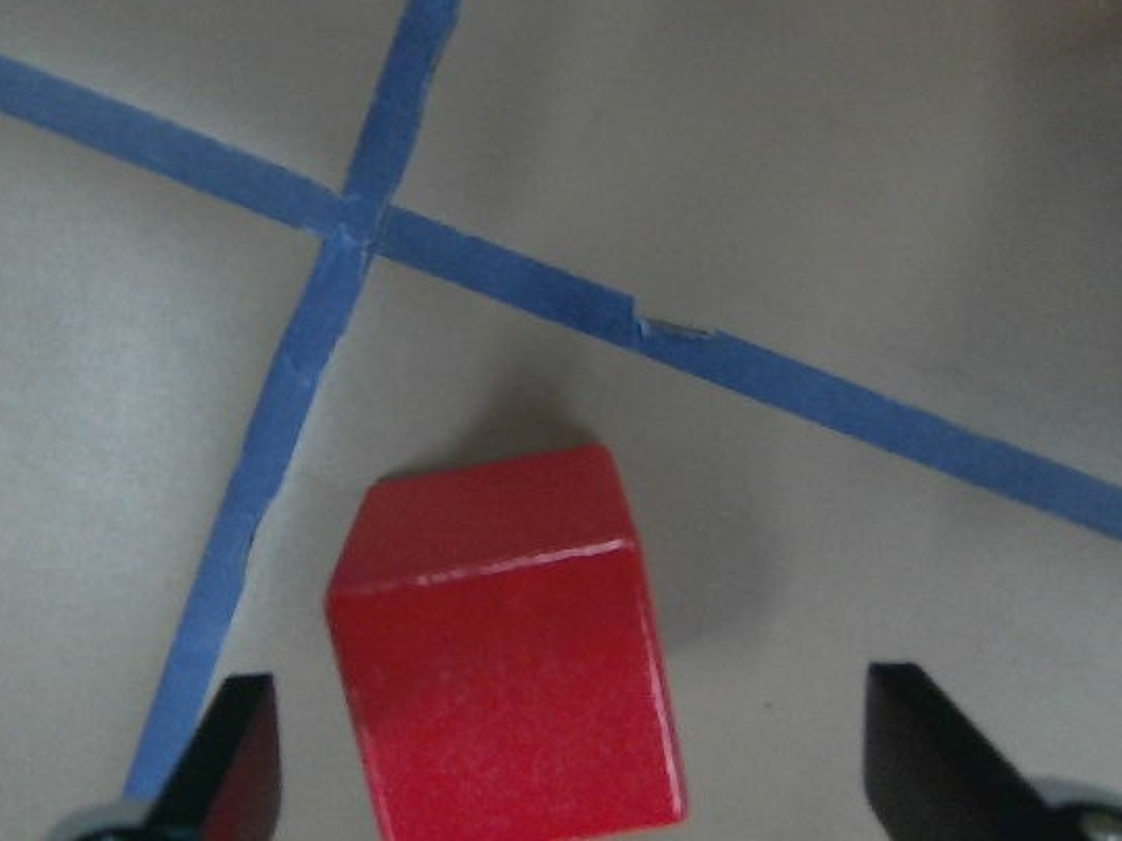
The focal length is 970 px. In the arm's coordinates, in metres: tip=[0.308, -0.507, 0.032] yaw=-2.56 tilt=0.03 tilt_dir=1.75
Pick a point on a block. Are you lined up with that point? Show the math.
Block: at (506, 667)
Where the gripper would land: (564, 689)
Offset right in the picture ≈ -0.010 m
Offset up in the picture ≈ 0.011 m
Picture right, in the arm's axes = (cos(yaw), sin(yaw)) = (cos(-2.56), sin(-2.56)) = (-0.836, -0.549)
Picture up, in the arm's axes = (-sin(yaw), cos(yaw)) = (0.549, -0.836)
Move = offset right × picture right + offset up × picture up = -0.010 × (-0.836, -0.549) + 0.011 × (0.549, -0.836) = (0.014, -0.004) m
Target = tip + move = (0.308, -0.507) + (0.014, -0.004) = (0.322, -0.511) m
Length of the move = √(0.014² + (-0.004)²) = 0.015 m
Lined up (within 0.02 m)? 0.015 < 0.02, so yes
